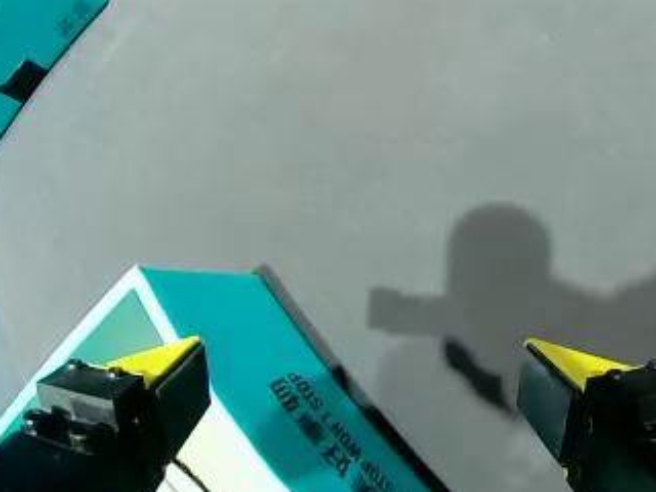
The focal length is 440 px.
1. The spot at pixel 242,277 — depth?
12.2 inches
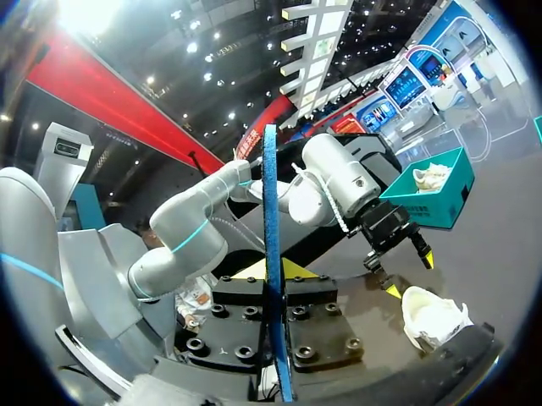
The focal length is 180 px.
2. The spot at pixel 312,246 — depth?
105.2 inches
